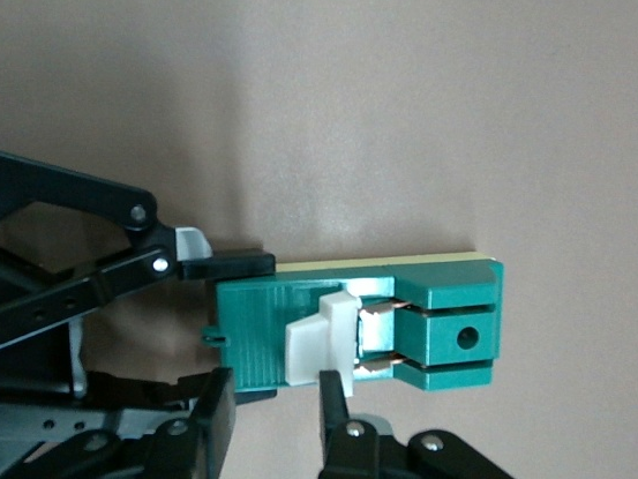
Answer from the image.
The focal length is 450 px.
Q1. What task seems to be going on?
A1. gripping a green plastic part

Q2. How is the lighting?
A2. The lighting is soft and somewhat dim, with a darker shadow at the left.

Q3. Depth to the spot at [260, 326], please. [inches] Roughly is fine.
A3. 7

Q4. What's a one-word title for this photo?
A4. Grip

